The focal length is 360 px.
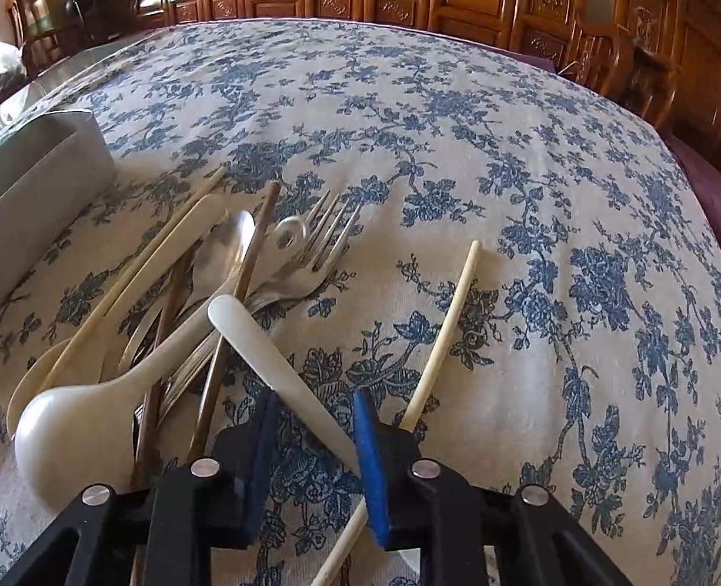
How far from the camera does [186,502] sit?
0.059 meters

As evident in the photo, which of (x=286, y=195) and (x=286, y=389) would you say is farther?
(x=286, y=195)

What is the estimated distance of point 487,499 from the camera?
0.072 metres

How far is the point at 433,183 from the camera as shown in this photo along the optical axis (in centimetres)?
21.8

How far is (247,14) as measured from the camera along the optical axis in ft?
3.486

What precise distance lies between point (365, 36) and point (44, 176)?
0.473m

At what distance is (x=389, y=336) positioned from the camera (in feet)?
0.498

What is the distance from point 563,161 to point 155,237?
1.019ft

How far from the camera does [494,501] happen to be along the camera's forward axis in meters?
0.071

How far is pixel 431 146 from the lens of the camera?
0.246 metres

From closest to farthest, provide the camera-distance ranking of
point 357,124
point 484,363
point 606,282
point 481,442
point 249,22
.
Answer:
point 481,442 < point 484,363 < point 606,282 < point 357,124 < point 249,22

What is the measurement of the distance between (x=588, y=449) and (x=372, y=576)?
0.104 meters

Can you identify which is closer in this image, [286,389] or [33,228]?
[286,389]

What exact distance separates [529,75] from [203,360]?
1.766ft

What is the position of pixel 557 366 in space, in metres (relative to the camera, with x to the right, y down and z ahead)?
(0.092, 0.032, 0.147)

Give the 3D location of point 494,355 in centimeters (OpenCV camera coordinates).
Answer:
(5.9, 2.6, 14.9)

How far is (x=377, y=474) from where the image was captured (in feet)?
0.256
